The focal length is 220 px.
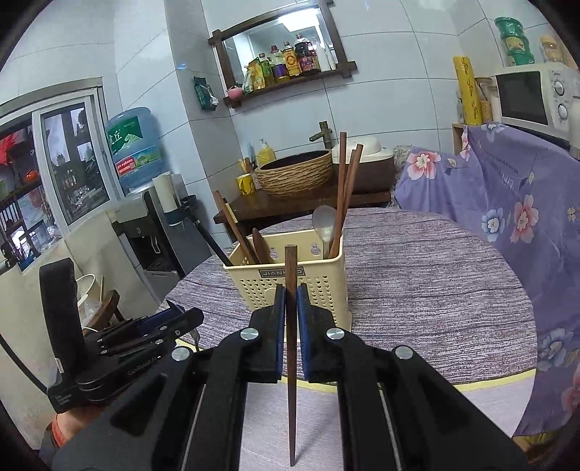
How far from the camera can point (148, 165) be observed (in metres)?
0.86

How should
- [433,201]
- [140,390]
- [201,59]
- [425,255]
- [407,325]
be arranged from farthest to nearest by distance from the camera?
[201,59] → [433,201] → [425,255] → [407,325] → [140,390]

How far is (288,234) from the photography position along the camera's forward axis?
0.972ft

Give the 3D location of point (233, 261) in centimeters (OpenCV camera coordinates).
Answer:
(-7.3, 3.5, 28.1)

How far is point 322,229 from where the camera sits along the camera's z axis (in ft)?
0.86

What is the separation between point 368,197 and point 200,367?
31.50 inches

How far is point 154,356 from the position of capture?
0.12 m

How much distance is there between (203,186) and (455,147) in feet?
4.55

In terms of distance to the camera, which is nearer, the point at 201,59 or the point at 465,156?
the point at 465,156

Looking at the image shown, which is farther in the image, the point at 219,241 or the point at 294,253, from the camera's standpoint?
the point at 219,241

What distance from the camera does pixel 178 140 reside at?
0.93 meters

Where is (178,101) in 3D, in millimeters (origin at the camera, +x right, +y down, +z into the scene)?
(-532, -633, 828)

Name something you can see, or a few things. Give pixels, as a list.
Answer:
- single dark wooden chopstick [291, 380]

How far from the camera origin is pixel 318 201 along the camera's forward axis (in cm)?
84.2

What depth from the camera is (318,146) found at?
3.879ft

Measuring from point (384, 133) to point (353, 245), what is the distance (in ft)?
2.84

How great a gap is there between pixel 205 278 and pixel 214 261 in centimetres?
8.0

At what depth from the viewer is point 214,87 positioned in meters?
1.04
